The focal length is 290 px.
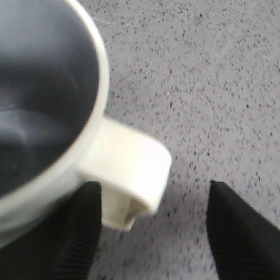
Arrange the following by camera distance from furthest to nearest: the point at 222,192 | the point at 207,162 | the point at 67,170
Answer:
the point at 207,162 > the point at 222,192 > the point at 67,170

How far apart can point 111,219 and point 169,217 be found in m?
0.036

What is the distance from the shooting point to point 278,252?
0.220ft

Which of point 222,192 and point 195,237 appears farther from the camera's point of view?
point 195,237

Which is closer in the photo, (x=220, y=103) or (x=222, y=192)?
(x=222, y=192)

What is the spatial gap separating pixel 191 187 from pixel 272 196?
0.183ft

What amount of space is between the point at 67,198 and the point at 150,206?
0.029 metres

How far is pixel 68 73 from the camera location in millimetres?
125

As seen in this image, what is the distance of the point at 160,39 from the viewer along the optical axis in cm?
22.1

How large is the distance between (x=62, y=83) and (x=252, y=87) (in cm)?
15.0

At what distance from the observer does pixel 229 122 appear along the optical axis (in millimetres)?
202

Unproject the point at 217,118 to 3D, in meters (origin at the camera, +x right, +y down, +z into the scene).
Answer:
(0.055, -0.015, 0.201)

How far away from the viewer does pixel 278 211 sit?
7.15 inches

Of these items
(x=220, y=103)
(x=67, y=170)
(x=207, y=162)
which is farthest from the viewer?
(x=220, y=103)

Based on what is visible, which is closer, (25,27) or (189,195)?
(25,27)

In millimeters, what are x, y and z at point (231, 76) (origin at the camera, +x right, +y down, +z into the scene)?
(72, -50, 220)

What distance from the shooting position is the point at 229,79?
0.716 ft

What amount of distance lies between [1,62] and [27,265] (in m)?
0.102

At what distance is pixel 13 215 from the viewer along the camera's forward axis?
7.7 centimetres

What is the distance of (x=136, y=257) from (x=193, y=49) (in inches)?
6.16

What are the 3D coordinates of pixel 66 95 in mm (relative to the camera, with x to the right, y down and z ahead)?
(-37, -22, 145)

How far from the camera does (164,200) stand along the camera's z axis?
0.559ft

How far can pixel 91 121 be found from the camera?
0.077 m
